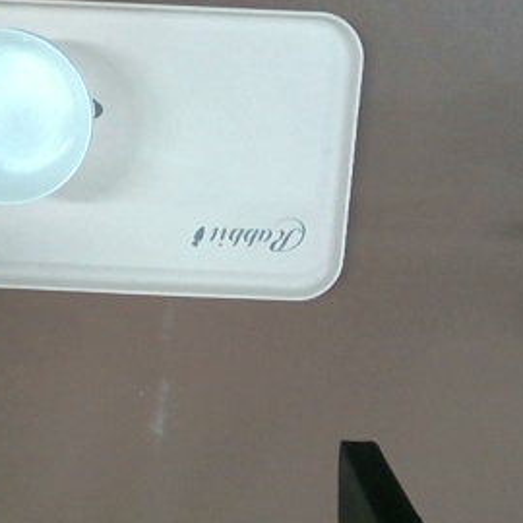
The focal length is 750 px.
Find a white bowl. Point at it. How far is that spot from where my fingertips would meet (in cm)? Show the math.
Where the fingertips would meet: at (121, 458), depth ≈ 16.4 cm
White bowl: at (4, 107), depth ≈ 54.5 cm
Forward = object depth - fingertip depth = 54.5 - 16.4 = 38.1 cm
Right of the fingertips ≈ -10.9 cm
Down from the fingertips ≈ -11.1 cm
Total distance = sqrt(forward^2 + right^2 + down^2) = sqrt(38.1^2 + (-10.9)^2 + (-11.1)^2) = 41.2 cm
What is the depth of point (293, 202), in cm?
57.6
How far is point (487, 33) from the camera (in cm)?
54.9
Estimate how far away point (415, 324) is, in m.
0.600
